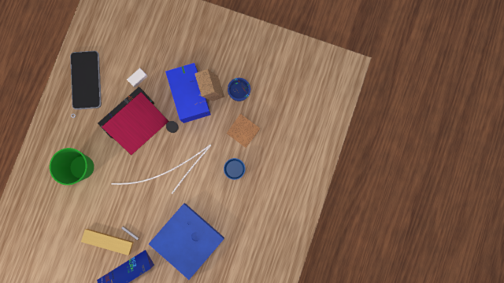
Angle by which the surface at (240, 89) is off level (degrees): 0 degrees
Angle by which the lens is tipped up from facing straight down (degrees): 5 degrees
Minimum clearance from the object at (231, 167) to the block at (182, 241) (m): 0.114 metres
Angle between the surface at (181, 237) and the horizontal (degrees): 0 degrees
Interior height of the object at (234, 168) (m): 0.017 metres
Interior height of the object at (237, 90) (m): 0.022 metres
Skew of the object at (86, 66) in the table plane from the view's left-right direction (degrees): 86 degrees
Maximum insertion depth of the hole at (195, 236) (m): 0.005 metres
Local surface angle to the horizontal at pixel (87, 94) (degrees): 0 degrees
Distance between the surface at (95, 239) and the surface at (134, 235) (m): 0.089 metres
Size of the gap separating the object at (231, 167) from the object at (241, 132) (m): 0.036 metres
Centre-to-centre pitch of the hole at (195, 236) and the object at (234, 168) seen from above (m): 0.182 metres
